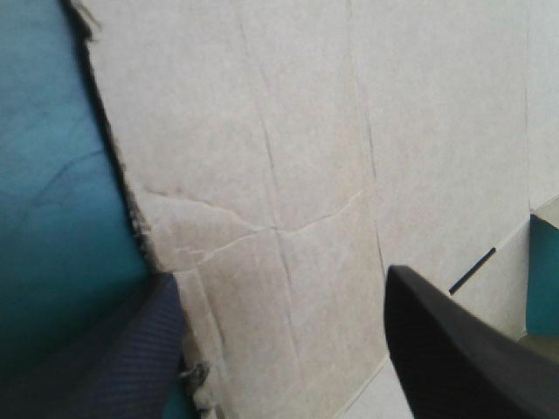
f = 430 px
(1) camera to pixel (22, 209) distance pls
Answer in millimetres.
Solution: 98mm.
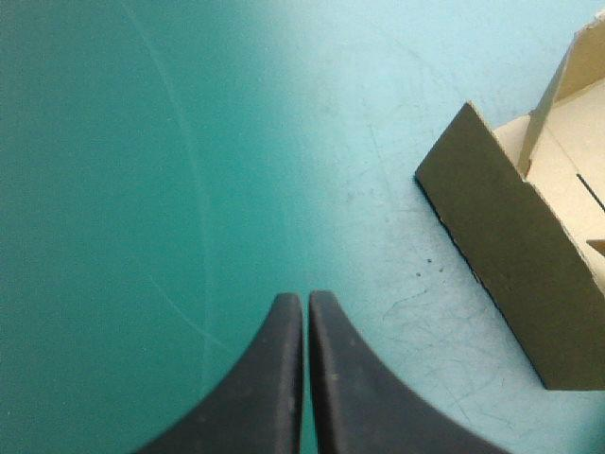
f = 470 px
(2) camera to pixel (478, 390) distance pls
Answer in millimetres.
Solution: 324mm.
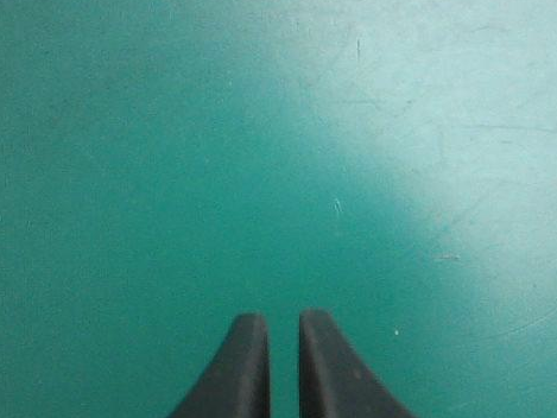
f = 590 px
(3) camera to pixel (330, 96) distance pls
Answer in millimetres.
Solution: 256mm.
